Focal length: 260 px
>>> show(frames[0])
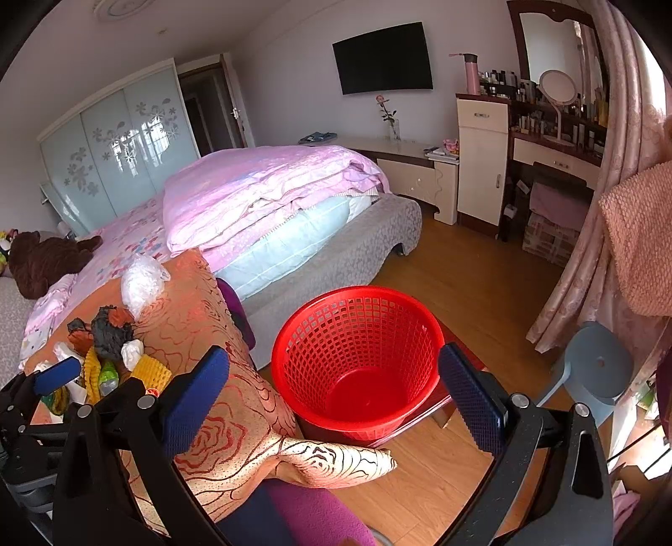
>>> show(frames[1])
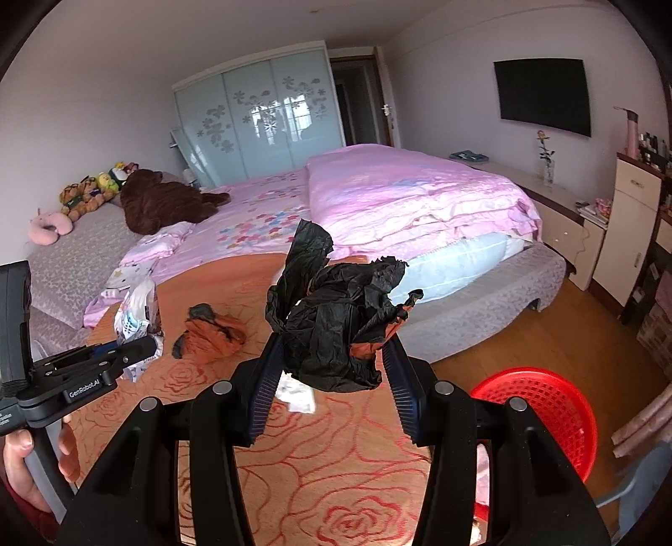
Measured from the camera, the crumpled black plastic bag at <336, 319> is 4.2in away.
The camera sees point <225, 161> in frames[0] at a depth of 53.9in.
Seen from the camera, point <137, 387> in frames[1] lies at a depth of 10.4in.
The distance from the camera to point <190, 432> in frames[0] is 2.7in.
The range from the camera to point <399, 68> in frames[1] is 112.4in.
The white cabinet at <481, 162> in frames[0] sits 42.6in from the camera.
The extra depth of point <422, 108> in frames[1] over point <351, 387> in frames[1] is 105.0in.
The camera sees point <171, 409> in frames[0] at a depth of 2.4in.
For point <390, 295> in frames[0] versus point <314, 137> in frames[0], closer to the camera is point <390, 295> in frames[0].
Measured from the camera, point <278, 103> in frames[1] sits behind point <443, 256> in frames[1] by 84.8in.
